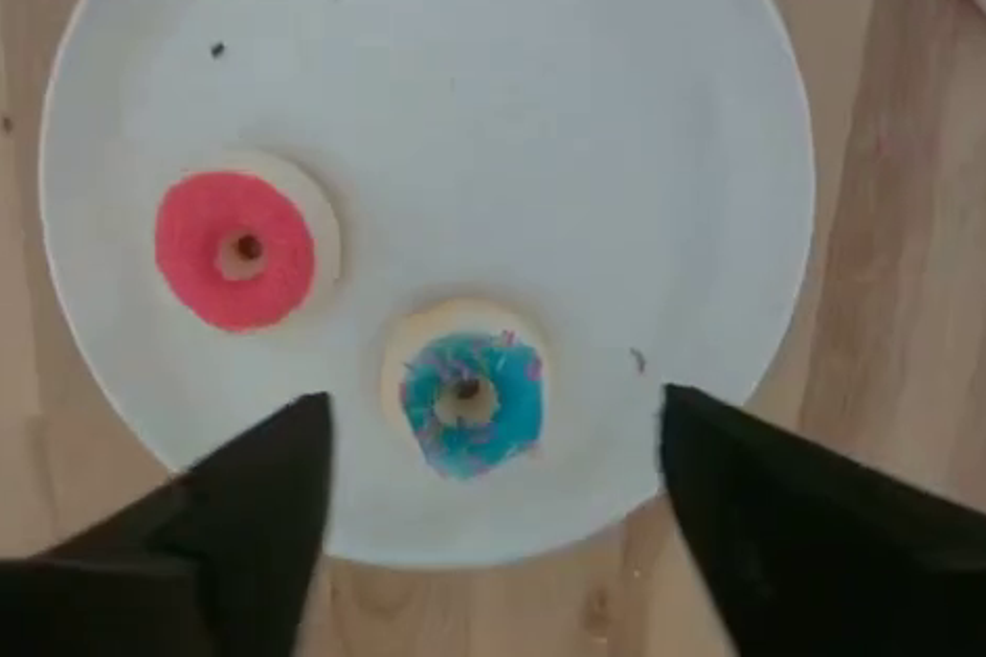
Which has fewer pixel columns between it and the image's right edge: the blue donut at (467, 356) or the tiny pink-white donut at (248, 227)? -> the blue donut
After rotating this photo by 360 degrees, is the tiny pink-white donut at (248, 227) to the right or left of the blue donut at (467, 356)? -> left
